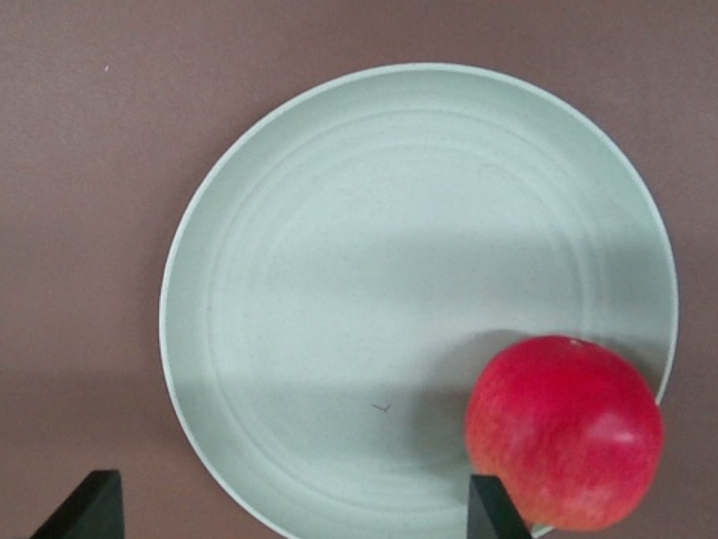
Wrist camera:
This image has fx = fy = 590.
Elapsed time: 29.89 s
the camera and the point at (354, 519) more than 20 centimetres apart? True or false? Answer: true
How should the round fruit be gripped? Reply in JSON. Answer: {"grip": "around the sides at its widest part", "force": "gentle but firm", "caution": "it can roll or bruise"}
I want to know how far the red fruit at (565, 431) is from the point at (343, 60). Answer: It's about 17.9 centimetres.
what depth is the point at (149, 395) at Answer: 27.8 centimetres from the camera.
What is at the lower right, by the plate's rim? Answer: It is a round red fruit that looks like an apple.
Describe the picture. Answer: A round red fruit that looks like an apple sits at the lower right edge of a pale green plate on a brown surface, with dark gripper fingers at the bottom of the view.
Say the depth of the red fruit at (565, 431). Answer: It's about 22.4 centimetres away.
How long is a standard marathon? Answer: About 42.2 kilometres
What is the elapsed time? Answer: 29.89 s
